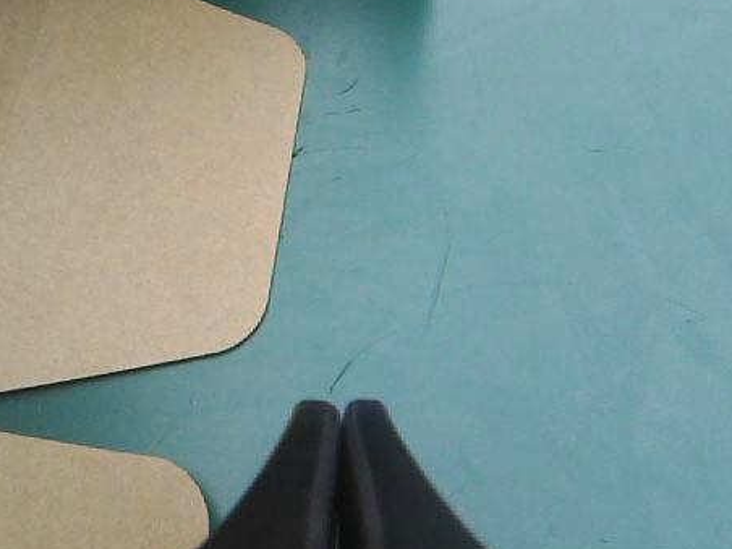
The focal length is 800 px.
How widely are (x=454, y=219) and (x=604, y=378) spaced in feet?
0.222

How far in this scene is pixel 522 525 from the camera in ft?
0.759

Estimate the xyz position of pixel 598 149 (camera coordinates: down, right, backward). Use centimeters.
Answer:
(-4.3, 7.9, -27.7)

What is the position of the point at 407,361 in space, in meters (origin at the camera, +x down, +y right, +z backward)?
(0.027, 0.013, -0.246)

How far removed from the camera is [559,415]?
24.3 cm

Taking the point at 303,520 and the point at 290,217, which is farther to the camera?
the point at 290,217

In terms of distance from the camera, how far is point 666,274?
0.857ft

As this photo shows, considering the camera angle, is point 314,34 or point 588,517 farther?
point 314,34

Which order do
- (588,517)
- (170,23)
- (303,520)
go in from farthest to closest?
(170,23) → (588,517) → (303,520)

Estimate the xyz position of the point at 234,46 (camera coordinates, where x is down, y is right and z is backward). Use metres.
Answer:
(-0.082, -0.047, -0.284)

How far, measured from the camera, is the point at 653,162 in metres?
0.276

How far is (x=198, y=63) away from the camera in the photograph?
11.03 inches

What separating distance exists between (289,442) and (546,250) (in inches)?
6.93

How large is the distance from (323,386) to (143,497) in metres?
0.060

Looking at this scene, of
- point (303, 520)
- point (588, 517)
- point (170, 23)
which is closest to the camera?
point (303, 520)

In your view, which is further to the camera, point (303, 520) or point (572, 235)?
point (572, 235)

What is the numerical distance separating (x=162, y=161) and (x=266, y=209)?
0.131ft

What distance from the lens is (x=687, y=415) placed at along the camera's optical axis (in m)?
0.245

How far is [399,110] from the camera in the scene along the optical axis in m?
0.278

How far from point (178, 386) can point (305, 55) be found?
126 mm

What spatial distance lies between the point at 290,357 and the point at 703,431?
4.88 inches

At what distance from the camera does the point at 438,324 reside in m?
0.251

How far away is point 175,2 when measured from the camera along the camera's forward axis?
29.0cm
